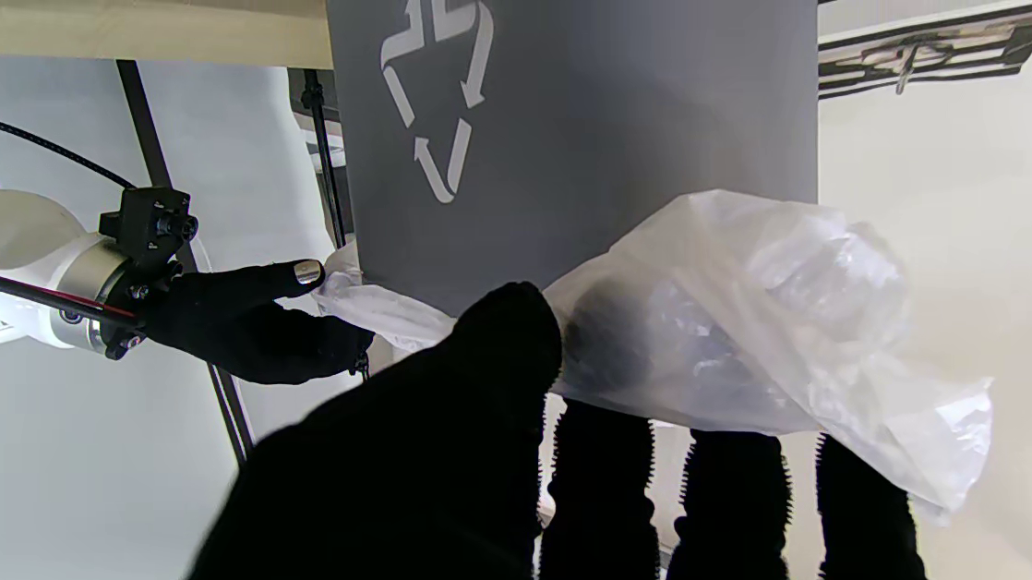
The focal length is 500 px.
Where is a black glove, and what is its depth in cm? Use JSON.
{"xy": [277, 344], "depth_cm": 33.0}
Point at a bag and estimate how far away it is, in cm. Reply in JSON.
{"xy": [733, 317], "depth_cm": 10.5}
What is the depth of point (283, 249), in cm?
128.9
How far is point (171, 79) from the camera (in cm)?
102.1
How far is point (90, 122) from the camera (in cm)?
94.7
